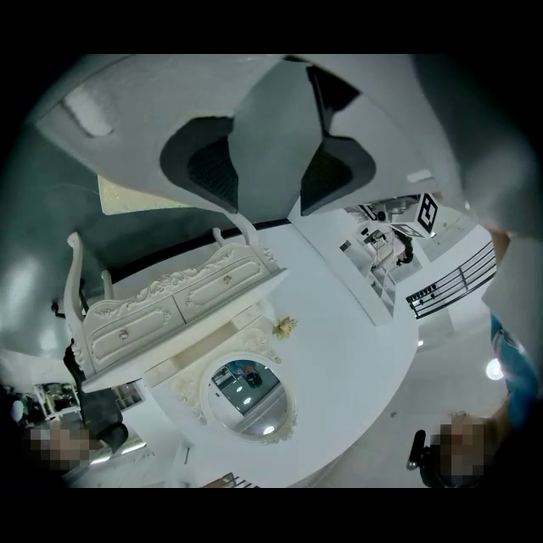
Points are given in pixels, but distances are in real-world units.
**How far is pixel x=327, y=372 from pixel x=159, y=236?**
1.667m.

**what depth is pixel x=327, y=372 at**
0.829m.

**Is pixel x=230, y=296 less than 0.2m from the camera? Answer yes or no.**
No.

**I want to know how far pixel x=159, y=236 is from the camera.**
0.754m.

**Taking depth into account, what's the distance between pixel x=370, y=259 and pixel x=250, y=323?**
1.986m.

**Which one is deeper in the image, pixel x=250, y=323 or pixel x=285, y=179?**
Pixel x=285, y=179.

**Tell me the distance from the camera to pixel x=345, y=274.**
1.414m.

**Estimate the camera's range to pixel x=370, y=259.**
1.687m.

